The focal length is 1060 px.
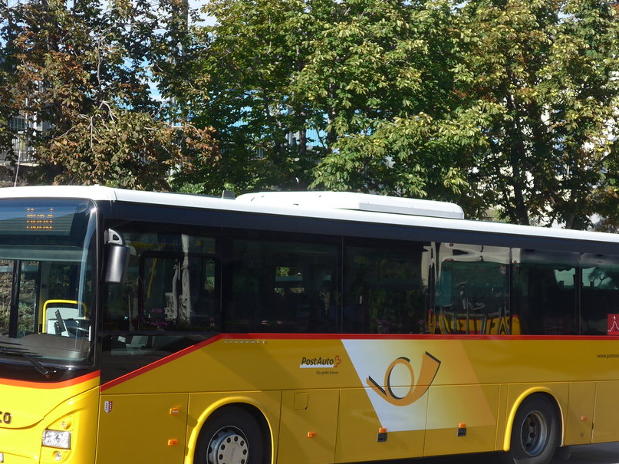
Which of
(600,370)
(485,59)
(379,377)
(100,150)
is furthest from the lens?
(485,59)

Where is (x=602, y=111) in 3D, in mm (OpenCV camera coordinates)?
(8581, -3524, 31095)

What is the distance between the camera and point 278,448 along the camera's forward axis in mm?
10663

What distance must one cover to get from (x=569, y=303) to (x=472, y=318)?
1814 millimetres

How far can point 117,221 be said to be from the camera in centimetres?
956

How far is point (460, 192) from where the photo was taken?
26.1 metres

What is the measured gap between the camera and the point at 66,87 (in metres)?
20.7

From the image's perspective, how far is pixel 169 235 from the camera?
32.6ft

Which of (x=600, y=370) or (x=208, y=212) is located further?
(x=600, y=370)

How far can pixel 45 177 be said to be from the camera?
73.8 ft

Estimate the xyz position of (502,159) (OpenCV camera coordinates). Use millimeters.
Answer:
(6045, -2286, 33295)

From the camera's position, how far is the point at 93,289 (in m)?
9.30

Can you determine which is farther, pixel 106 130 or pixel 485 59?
pixel 485 59

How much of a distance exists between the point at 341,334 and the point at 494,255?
8.61ft

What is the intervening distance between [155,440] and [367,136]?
15.9 m

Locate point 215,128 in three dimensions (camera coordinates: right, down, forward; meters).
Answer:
(-2.01, -2.20, 22.55)

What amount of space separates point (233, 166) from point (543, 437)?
13.1 metres

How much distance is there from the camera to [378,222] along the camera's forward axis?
11773mm

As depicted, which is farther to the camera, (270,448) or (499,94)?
(499,94)

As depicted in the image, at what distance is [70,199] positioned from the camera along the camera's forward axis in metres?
9.63

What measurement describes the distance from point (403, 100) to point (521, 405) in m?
13.3

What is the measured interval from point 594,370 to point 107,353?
7387 mm

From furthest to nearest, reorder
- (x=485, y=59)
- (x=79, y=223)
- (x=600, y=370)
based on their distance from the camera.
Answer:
(x=485, y=59), (x=600, y=370), (x=79, y=223)
